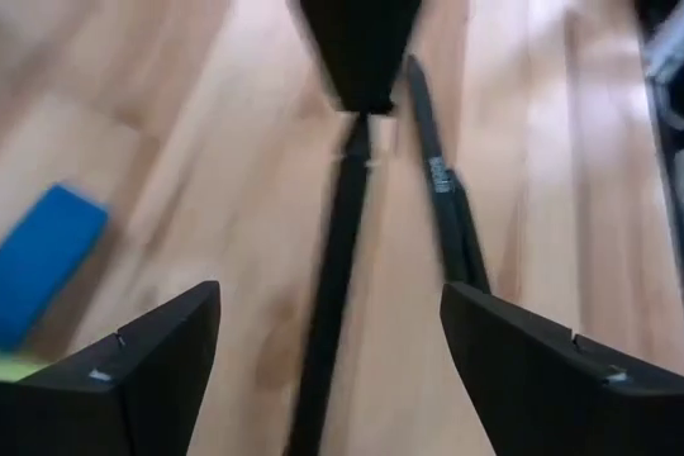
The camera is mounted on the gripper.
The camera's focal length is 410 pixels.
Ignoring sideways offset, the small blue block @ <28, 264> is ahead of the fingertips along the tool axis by 0.4 inches.
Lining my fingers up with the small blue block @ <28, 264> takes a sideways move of 3.5 inches left.
